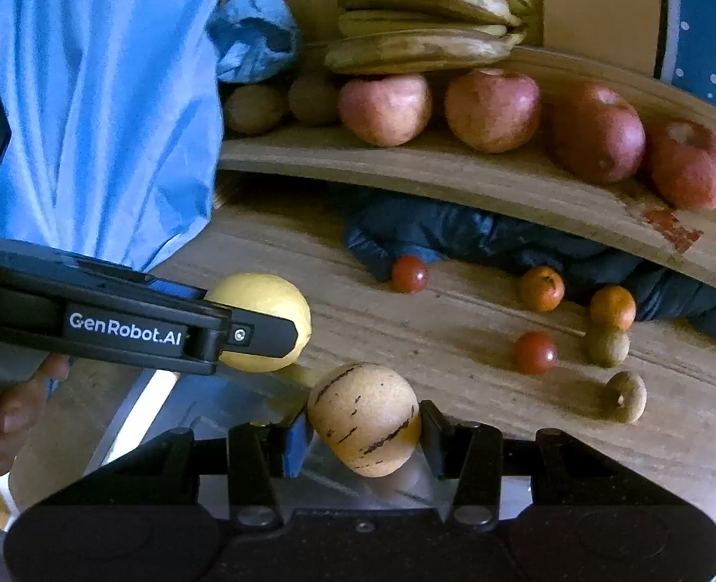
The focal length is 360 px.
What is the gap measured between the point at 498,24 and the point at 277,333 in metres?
0.236

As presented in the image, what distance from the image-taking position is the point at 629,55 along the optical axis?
167 millimetres

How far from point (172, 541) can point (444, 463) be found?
0.252 feet

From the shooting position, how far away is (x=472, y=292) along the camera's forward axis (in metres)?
0.238

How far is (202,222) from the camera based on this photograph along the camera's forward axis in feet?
1.081

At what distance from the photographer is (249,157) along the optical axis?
28.4cm

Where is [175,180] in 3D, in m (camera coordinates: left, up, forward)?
(0.159, 0.099, 0.287)

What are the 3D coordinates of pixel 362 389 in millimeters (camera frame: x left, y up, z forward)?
(-1, -32, 117)

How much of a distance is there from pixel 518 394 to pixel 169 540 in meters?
0.188

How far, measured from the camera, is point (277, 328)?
157 mm

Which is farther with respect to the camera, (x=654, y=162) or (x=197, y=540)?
(x=654, y=162)

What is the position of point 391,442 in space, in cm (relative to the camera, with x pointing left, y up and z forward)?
(-1.1, -4.9, 11.2)

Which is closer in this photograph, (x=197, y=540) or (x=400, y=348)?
(x=197, y=540)

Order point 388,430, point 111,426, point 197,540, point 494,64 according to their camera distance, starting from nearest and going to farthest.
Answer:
point 197,540
point 388,430
point 111,426
point 494,64

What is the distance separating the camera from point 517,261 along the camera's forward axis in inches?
8.99

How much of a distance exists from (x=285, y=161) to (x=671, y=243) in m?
0.266

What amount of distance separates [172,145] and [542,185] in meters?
0.275

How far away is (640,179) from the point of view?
7.44 inches

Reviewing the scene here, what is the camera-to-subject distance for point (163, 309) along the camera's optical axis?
3.70 inches

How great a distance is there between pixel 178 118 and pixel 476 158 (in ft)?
0.742

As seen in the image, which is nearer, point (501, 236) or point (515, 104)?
point (515, 104)

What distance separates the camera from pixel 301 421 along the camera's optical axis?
0.114m

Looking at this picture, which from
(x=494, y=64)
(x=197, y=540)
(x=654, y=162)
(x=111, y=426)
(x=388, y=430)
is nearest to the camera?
(x=197, y=540)
